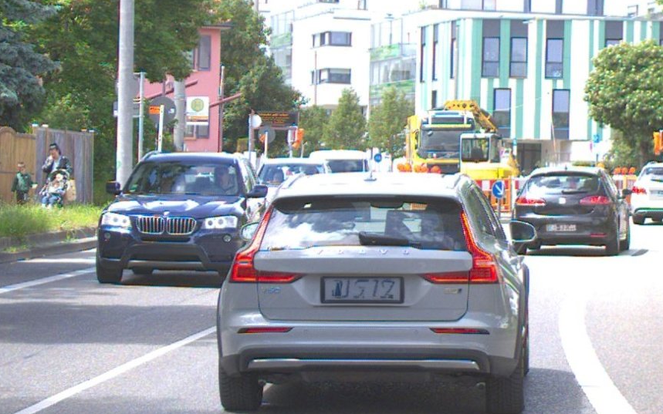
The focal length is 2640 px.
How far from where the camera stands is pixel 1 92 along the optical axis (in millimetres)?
59175

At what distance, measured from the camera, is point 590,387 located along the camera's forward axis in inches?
724

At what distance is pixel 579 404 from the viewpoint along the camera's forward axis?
17.1 metres

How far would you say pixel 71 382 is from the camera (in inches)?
726

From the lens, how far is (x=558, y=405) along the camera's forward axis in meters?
17.1

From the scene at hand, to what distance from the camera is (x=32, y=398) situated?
1718 cm

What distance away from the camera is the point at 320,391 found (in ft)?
50.4

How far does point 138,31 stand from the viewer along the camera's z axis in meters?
65.2

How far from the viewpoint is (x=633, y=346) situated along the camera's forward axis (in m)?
22.3

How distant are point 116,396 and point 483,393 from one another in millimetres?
2685

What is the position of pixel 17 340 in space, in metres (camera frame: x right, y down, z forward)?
(-2.67, 1.12, 22.44)

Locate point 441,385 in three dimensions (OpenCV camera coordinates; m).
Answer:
(0.63, 1.02, 15.26)

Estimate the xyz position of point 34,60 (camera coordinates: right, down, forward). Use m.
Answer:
(-6.84, -3.36, 60.88)
